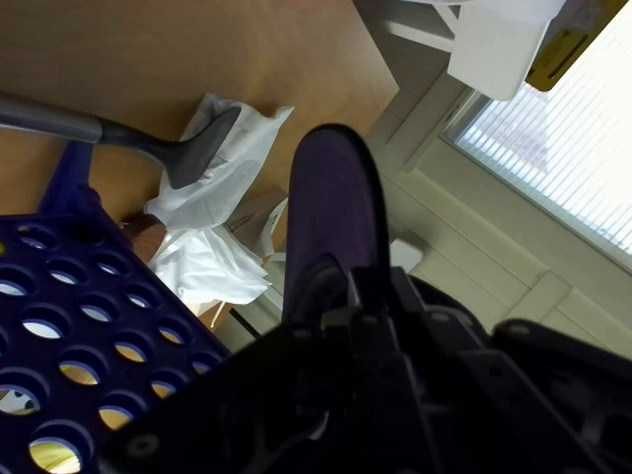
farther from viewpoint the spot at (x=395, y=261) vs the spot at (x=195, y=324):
the spot at (x=395, y=261)
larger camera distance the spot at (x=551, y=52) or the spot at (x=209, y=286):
the spot at (x=551, y=52)
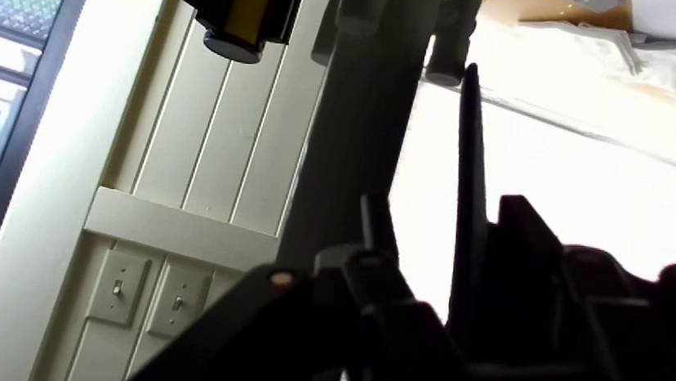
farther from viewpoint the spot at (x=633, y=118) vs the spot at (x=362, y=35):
the spot at (x=633, y=118)
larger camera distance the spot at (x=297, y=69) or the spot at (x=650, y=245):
the spot at (x=650, y=245)
